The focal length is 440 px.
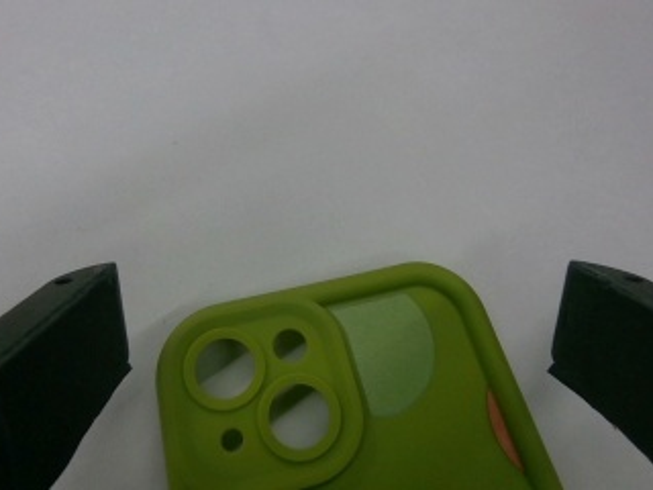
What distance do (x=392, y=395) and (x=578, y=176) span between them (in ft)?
0.32

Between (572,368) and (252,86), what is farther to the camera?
(252,86)

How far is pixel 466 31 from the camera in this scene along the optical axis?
0.563ft

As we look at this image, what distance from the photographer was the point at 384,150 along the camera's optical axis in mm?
142

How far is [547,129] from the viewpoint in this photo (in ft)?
0.50

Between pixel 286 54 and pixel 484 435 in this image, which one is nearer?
pixel 484 435

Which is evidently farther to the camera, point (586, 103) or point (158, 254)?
point (586, 103)

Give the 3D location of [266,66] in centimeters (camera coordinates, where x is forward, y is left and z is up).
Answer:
(15.3, 2.1, 6.2)

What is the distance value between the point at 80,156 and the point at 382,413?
0.366 ft

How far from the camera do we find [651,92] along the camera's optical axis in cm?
16.7

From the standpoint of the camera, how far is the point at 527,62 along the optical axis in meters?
0.17

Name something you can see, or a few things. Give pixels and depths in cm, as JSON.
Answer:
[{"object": "green phone case", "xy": [362, 390], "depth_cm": 9.8}]

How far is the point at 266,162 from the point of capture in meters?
0.14

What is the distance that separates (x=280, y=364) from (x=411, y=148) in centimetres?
8.2

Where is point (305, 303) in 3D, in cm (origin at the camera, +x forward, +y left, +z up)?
(10.3, 0.5, -1.3)

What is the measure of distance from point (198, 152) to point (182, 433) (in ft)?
0.27

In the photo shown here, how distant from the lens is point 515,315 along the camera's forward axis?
0.12 metres

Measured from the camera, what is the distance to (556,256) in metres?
0.13
